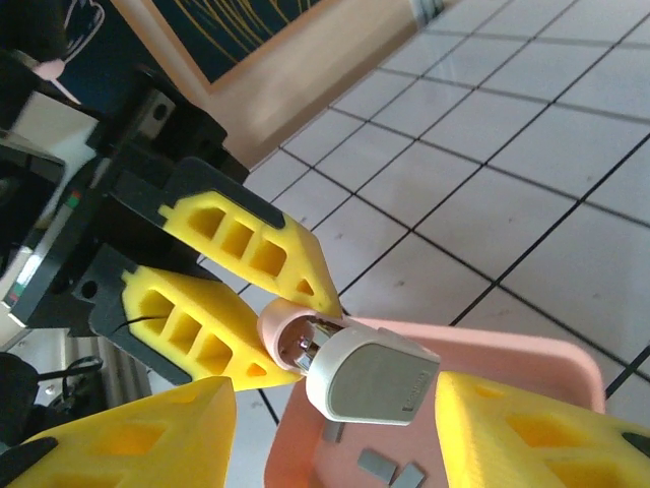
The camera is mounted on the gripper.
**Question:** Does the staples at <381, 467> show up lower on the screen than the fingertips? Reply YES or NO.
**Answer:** YES

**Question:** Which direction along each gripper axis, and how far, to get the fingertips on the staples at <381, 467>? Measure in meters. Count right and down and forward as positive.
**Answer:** (+0.034, +0.171, +0.101)

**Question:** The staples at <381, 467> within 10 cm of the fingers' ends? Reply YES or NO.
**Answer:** NO

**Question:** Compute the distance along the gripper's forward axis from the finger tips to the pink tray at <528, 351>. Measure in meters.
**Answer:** 0.118

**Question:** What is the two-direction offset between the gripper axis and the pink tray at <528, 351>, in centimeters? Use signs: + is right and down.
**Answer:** (+11.9, +8.9)

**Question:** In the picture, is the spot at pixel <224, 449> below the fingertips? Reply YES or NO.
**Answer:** YES

